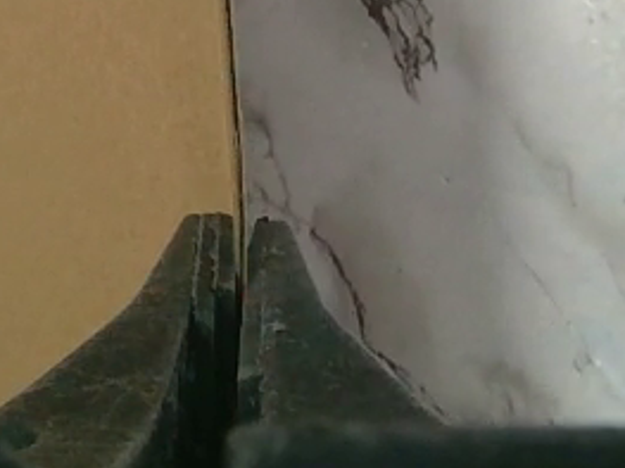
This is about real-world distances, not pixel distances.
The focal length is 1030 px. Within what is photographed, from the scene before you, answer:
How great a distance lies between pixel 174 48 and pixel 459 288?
4.40 inches

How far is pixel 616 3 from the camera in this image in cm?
25.8

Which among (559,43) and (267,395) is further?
(559,43)

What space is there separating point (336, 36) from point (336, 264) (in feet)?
0.205

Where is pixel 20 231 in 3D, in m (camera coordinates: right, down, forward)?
(-0.066, -0.001, 0.232)

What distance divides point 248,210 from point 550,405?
0.312 ft

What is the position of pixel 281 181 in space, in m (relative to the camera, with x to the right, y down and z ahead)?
(-0.009, -0.015, 0.288)

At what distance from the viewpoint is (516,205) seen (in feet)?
0.876

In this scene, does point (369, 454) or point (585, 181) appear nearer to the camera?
point (369, 454)

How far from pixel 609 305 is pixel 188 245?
160mm

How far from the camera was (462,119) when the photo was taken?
0.271m

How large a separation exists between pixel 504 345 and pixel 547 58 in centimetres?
7.4

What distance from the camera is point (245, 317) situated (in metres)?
0.105

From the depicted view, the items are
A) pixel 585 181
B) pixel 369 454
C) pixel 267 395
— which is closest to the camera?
pixel 369 454

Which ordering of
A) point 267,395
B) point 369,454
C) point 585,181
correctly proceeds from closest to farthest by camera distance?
point 369,454, point 267,395, point 585,181

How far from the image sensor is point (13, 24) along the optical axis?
23.3 centimetres

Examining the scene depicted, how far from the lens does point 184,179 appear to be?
19.2 cm

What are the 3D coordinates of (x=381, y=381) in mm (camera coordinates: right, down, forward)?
(6, 12, 86)

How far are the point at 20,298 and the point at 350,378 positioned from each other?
15.9 cm

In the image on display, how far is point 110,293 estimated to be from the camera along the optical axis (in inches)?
8.22

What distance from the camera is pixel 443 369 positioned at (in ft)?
0.897

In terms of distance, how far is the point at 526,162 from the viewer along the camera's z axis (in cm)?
26.6

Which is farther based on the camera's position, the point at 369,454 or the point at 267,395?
the point at 267,395
